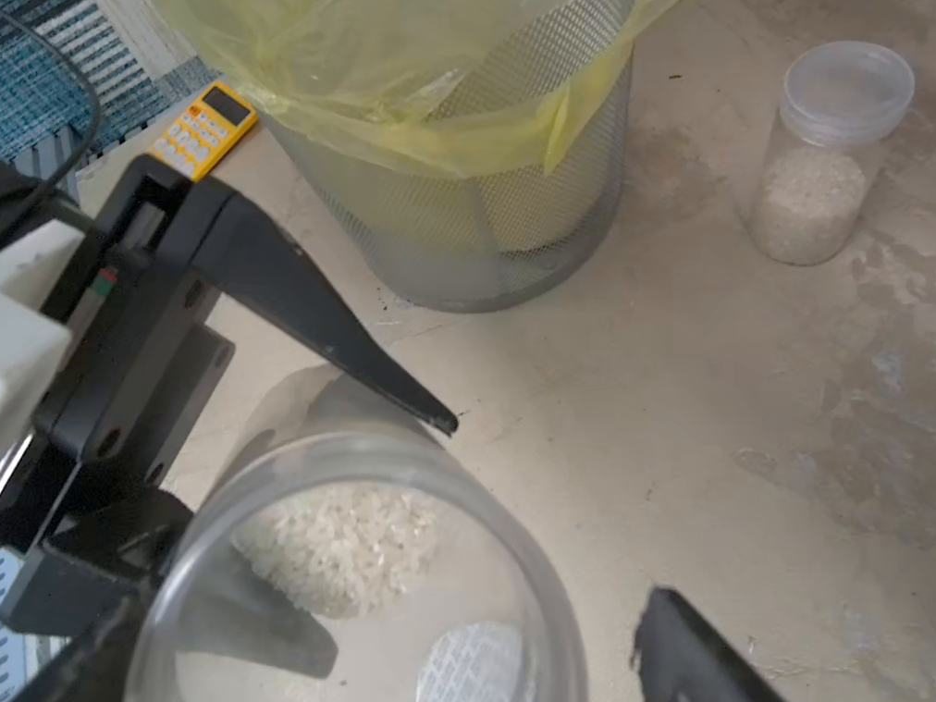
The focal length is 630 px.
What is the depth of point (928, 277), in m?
0.37
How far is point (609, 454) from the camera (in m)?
0.37
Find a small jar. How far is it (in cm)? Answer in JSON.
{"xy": [847, 85], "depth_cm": 31.1}
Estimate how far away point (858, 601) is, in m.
0.30
